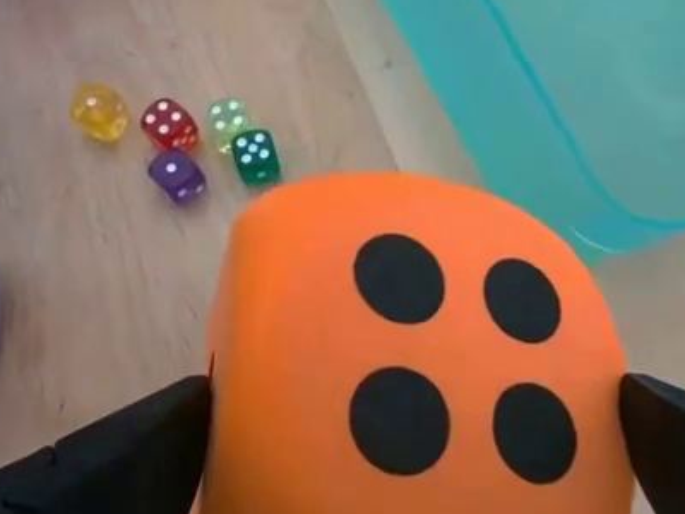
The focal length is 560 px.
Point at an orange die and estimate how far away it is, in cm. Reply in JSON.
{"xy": [406, 388], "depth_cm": 8.8}
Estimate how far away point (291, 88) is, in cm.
15.6
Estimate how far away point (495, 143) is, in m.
0.160
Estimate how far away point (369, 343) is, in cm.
8.9
